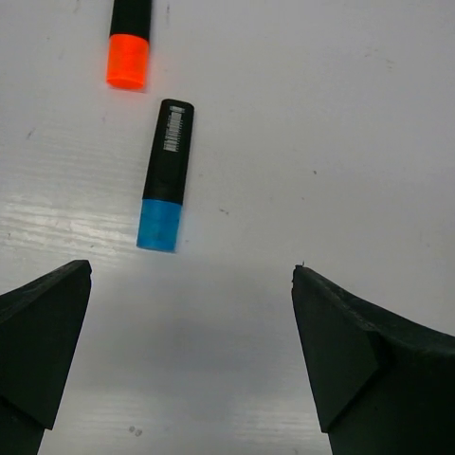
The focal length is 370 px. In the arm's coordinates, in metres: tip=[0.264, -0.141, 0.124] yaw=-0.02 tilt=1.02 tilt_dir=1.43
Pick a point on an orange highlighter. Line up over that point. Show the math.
Orange highlighter: pixel (131, 19)
Where the gripper would land: (163, 275)
Offset right in the image: about -0.028 m
Offset up in the image: about 0.173 m
Image right, in the arm's axes = (cos(yaw), sin(yaw)) = (cos(-0.02), sin(-0.02)) = (1.000, -0.020)
Image up, in the arm's axes = (-sin(yaw), cos(yaw)) = (0.020, 1.000)
Move = offset right * image right + offset up * image up = -0.028 * (1.000, -0.020) + 0.173 * (0.020, 1.000) = (-0.025, 0.174) m
Target = tip + move = (0.264, -0.141) + (-0.025, 0.174) = (0.239, 0.033) m
Distance to move = sqrt((-0.025)^2 + 0.174^2) = 0.176 m
Lined up before the move (within 0.02 m)? 0.176 >= 0.02, so no
